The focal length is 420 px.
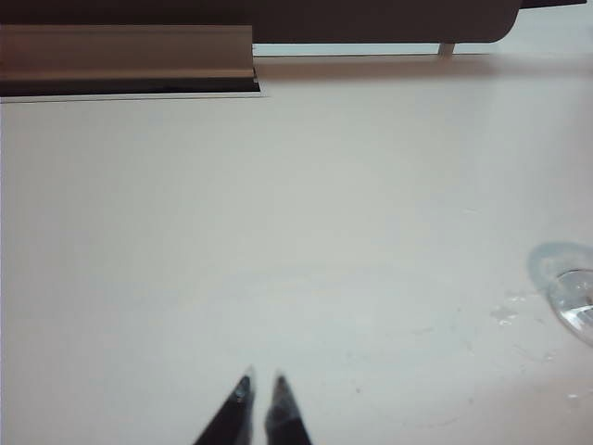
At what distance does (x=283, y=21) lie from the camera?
23.54 inches

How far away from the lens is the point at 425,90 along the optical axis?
0.56 m

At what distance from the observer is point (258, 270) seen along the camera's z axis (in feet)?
0.93

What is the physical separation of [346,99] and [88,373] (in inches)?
16.37

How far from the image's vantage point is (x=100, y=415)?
203 millimetres

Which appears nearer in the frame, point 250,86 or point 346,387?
point 346,387

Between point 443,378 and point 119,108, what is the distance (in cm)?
42.6

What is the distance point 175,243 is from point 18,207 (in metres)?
0.13

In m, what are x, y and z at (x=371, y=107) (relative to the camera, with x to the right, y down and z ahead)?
(0.081, -0.141, 0.509)

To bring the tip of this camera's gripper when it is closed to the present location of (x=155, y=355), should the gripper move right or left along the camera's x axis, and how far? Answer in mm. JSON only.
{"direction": "left", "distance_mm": 72}

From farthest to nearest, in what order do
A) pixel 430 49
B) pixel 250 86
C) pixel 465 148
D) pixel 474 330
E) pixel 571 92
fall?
pixel 430 49, pixel 571 92, pixel 250 86, pixel 465 148, pixel 474 330

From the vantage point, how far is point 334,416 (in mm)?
209

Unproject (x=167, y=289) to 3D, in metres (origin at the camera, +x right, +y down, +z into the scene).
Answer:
(-0.087, 0.042, 0.268)

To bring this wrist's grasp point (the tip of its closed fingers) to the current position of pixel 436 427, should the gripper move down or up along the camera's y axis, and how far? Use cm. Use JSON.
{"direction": "down", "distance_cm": 6.2}

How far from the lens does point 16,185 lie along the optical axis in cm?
34.7

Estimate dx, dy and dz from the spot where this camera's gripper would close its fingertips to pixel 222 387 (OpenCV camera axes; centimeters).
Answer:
(-3.3, 4.7, 12.2)

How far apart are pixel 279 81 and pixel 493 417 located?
0.47 meters

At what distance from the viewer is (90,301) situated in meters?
0.26

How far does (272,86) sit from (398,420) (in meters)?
0.44

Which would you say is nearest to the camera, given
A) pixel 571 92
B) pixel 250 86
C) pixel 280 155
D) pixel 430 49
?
pixel 280 155

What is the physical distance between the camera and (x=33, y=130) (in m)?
0.42

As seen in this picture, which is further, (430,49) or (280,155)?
(430,49)

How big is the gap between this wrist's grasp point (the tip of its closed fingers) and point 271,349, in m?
0.15

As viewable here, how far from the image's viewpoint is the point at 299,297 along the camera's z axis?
268 millimetres

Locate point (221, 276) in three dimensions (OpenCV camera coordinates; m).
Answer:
(-0.055, 0.035, 0.278)

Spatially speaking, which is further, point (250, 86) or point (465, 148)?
point (250, 86)

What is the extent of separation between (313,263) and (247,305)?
0.06 m
